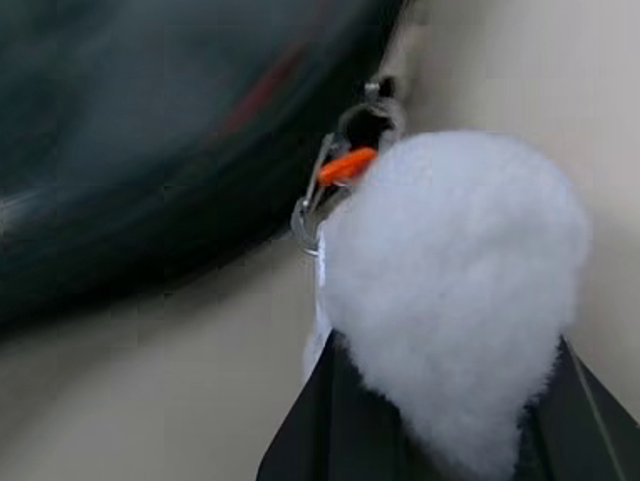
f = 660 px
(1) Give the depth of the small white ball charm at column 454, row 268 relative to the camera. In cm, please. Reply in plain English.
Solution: The camera is separated from the small white ball charm at column 454, row 268 by 6.5 cm.
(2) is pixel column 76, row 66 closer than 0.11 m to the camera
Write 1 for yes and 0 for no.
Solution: 0
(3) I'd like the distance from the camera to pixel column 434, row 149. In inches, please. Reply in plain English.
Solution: The distance from the camera to pixel column 434, row 149 is 2.9 in.
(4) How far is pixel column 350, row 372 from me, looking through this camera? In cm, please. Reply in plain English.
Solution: The depth of pixel column 350, row 372 is 7.1 cm.
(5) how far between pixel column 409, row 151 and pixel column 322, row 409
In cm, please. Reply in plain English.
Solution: The distance from pixel column 409, row 151 to pixel column 322, row 409 is 3.0 cm.
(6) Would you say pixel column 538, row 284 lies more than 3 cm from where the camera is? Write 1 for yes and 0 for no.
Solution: 1
